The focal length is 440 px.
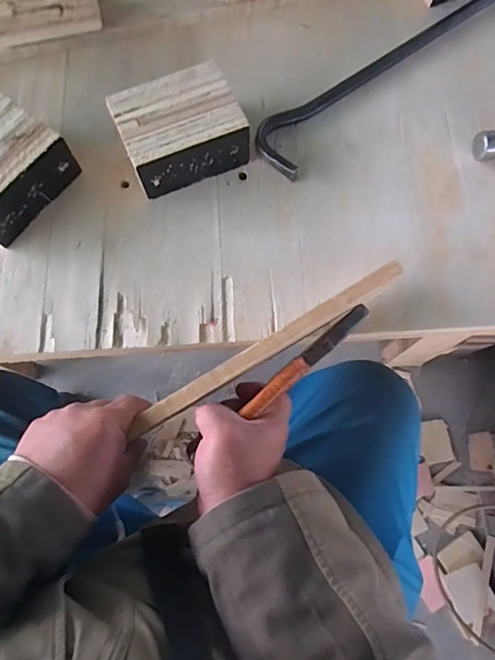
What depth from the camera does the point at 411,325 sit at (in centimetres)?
43.7

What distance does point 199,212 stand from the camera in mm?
475

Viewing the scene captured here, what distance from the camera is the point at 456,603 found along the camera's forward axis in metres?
0.907

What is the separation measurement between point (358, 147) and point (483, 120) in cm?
14.3

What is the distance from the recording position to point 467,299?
444 mm

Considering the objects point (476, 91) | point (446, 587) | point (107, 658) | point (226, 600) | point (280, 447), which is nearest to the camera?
point (107, 658)

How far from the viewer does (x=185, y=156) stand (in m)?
0.439

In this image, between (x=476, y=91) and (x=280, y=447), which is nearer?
(x=280, y=447)

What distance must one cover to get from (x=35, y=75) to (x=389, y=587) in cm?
70.3

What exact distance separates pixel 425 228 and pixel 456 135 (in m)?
0.122

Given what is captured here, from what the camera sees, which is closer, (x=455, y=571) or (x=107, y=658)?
(x=107, y=658)

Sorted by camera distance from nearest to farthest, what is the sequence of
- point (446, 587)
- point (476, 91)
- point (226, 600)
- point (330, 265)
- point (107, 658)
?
point (107, 658)
point (226, 600)
point (330, 265)
point (476, 91)
point (446, 587)

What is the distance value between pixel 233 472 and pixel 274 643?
0.363 feet

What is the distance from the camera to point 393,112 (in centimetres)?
50.2

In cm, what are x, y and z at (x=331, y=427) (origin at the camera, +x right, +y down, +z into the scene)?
(9.9, 11.5, 51.8)

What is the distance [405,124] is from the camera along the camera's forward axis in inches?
19.58

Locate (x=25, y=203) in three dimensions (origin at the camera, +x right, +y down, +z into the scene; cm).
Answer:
(-23.0, -13.1, 45.3)

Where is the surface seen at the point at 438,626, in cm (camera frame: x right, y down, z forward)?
(39.5, 61.5, 90.9)

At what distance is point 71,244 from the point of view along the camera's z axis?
47.0 centimetres

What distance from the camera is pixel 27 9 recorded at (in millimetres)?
501

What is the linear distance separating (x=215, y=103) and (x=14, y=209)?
23.2cm

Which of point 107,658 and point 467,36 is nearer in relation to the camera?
point 107,658

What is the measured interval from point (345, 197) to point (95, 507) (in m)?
0.388
